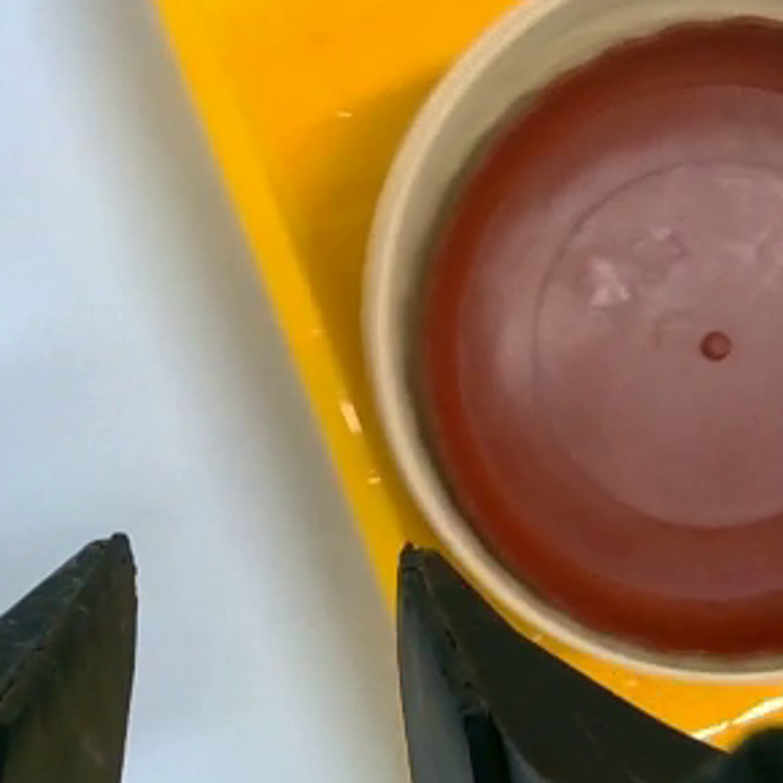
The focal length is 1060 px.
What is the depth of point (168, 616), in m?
0.37
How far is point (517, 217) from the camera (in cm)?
28.8
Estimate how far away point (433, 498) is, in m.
0.29
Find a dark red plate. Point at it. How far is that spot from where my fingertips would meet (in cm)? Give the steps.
Where the fingertips would meet: pixel (272, 570), depth ≈ 14.9 cm
Dark red plate: pixel (733, 349), depth ≈ 29.5 cm
Forward = object depth - fingertip depth = 29.5 - 14.9 = 14.6 cm
Right of the fingertips ≈ 12.2 cm
Down from the fingertips ≈ -4.3 cm
Straight-line distance = √(forward² + right² + down²) = √(14.6² + 12.2² + (-4.3)²) = 19.5 cm
